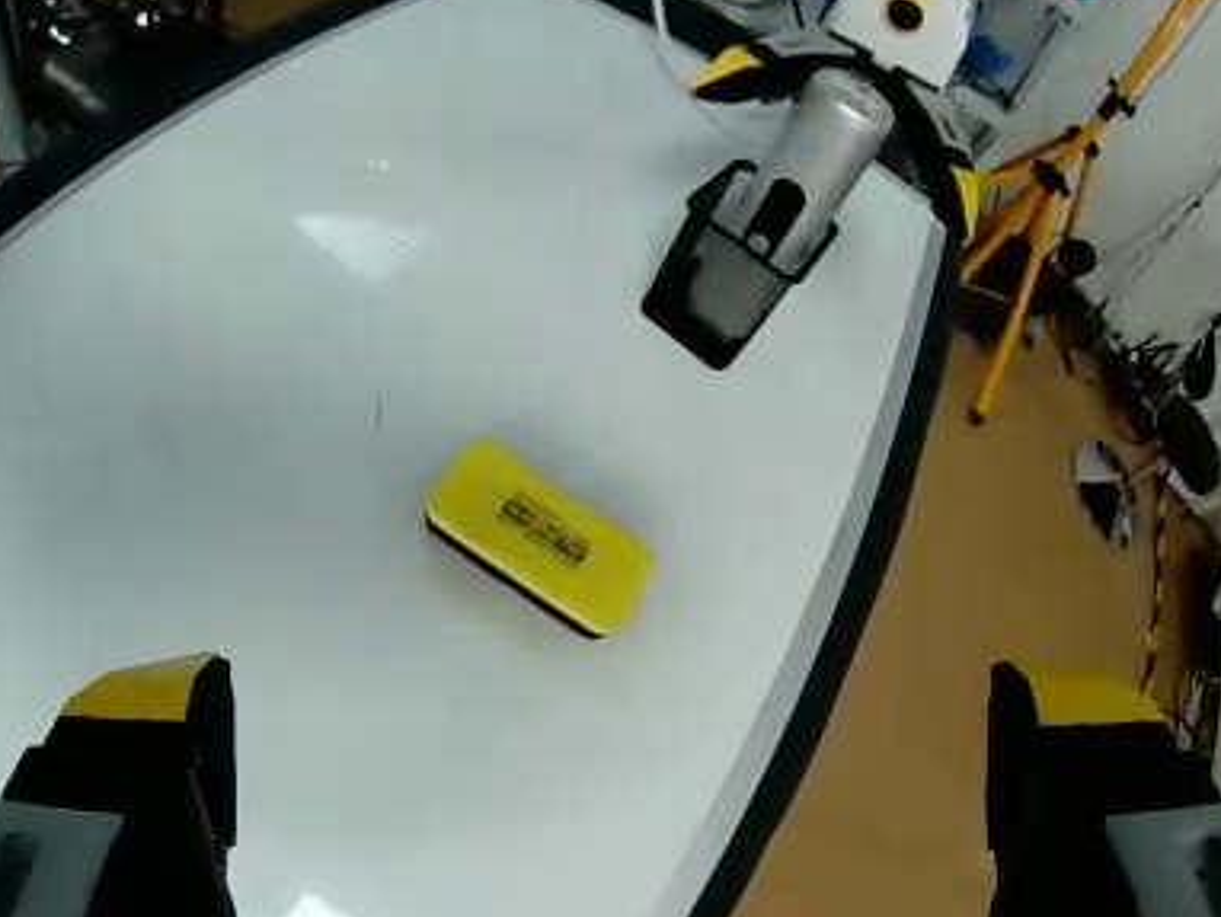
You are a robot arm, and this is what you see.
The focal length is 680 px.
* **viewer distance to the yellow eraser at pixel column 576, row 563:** 0.305 meters.
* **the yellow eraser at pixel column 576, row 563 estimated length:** 0.112 meters.
